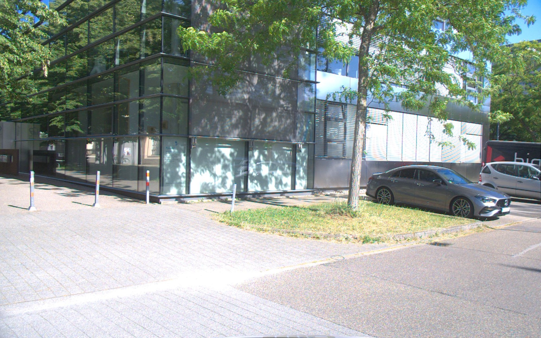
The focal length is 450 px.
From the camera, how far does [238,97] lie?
1443 centimetres

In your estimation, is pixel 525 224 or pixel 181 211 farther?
pixel 525 224

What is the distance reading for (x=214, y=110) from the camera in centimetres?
1379

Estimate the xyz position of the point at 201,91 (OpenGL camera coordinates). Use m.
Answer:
(-2.18, 2.11, -13.52)

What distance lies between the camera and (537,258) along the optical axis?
811 cm

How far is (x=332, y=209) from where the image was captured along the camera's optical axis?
39.3ft

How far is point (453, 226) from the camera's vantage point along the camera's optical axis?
11.1m

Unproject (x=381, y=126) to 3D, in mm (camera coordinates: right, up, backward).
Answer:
(4833, 1732, -20668)

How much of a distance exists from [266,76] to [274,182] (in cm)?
349

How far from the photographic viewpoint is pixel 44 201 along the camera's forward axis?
12.9 m

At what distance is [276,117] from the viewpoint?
15.6 metres

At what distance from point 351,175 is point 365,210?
0.93 meters

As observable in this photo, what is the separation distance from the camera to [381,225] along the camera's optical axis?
35.3 feet

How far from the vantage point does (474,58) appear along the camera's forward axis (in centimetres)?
1468

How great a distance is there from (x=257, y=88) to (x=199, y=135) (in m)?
2.68

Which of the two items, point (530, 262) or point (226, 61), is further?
point (226, 61)

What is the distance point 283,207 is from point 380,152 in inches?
355

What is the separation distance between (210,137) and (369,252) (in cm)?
688

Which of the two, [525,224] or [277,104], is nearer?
[525,224]

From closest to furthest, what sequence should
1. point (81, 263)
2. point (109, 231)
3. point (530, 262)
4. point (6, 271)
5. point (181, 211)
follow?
point (6, 271) < point (81, 263) < point (530, 262) < point (109, 231) < point (181, 211)

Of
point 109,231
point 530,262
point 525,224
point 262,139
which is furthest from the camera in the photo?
point 262,139

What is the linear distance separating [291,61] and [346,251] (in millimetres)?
7727

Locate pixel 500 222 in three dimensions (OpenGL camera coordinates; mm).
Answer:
(6339, -1520, -12817)
